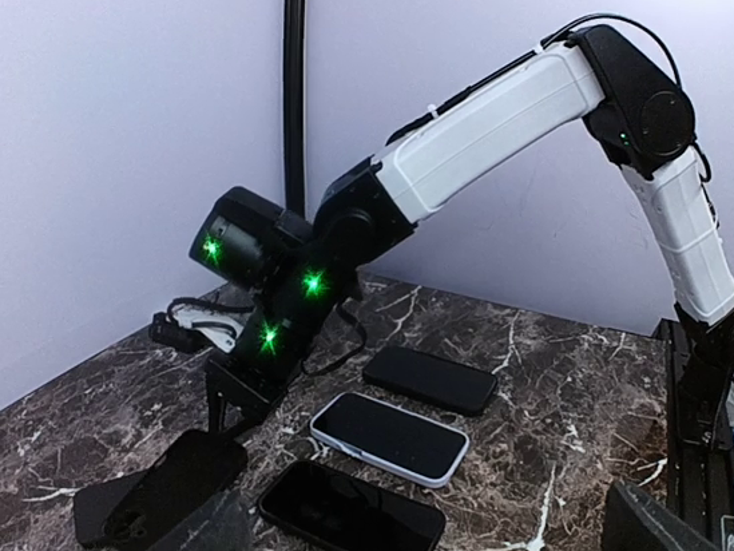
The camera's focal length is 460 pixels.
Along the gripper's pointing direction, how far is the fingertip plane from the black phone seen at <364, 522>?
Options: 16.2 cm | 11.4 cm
16.2 cm
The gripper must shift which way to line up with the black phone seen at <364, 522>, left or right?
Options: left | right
left
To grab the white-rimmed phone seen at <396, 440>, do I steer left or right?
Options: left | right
left
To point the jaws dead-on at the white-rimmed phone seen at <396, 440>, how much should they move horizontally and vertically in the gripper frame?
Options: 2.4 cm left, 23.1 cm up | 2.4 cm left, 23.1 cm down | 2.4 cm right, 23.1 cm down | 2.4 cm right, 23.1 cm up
2.4 cm left, 23.1 cm down
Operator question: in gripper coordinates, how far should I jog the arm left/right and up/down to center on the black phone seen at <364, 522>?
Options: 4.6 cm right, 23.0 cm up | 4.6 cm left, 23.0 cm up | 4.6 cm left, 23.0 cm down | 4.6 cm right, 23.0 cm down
4.6 cm left, 23.0 cm down
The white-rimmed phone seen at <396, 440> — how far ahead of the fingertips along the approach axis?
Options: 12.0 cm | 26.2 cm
26.2 cm
